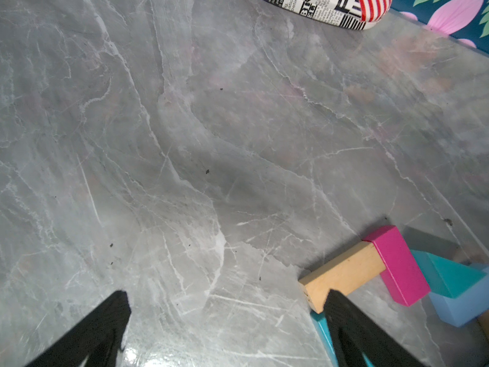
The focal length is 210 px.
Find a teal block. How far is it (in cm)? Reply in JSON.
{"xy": [450, 277], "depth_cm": 17.4}
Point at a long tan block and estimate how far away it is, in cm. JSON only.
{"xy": [351, 269], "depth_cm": 18.3}
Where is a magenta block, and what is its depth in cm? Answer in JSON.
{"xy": [403, 278], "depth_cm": 18.4}
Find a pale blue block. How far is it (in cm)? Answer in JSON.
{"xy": [458, 310], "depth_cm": 18.3}
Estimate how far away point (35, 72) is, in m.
0.201
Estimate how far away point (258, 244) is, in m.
0.192
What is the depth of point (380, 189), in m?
0.212
